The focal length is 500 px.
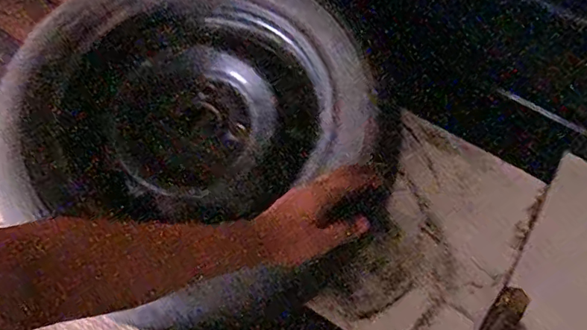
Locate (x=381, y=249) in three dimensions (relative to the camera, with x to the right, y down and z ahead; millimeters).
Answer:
(129, 124, 743)

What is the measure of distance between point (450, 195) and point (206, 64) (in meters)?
0.425

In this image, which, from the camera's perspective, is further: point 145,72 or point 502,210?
point 502,210

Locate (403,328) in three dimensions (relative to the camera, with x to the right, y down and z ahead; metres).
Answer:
(0.154, 0.230, 0.709)

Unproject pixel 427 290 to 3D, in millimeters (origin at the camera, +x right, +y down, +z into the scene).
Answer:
(194, 183, 735)

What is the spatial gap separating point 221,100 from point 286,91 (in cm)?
9.4

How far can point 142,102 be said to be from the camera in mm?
707

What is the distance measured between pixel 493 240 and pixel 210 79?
19.29 inches

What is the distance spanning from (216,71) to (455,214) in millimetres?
424

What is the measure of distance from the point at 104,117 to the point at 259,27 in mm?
255

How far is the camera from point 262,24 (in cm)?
71.9

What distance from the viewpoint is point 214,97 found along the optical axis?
71.4cm

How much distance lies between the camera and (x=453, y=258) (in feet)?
2.485

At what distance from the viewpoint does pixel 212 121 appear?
707 millimetres

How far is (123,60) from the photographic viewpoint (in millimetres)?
703

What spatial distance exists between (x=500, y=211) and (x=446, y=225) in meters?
0.094

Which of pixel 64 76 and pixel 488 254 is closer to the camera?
pixel 64 76

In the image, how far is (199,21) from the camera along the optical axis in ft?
2.441

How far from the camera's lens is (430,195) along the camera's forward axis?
0.785m

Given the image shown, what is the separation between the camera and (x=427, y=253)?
2.476 ft

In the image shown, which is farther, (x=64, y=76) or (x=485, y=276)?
(x=485, y=276)
